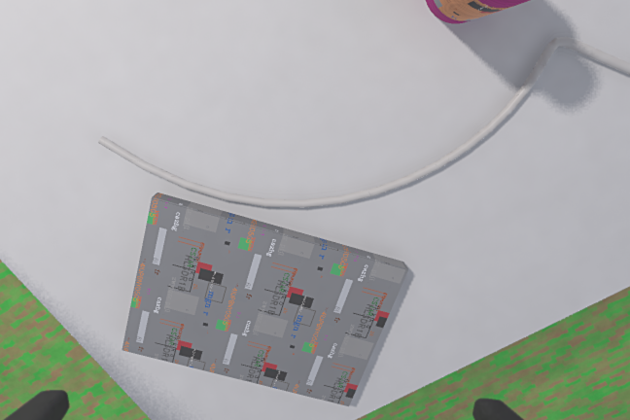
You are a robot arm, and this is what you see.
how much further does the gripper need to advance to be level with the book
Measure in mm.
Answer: Something like 231 millimeters.
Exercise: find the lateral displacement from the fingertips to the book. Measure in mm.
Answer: About 18 millimeters to the left.
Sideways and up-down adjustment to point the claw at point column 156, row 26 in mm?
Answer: Move 88 millimeters to the left and 120 millimeters up to align with point column 156, row 26.
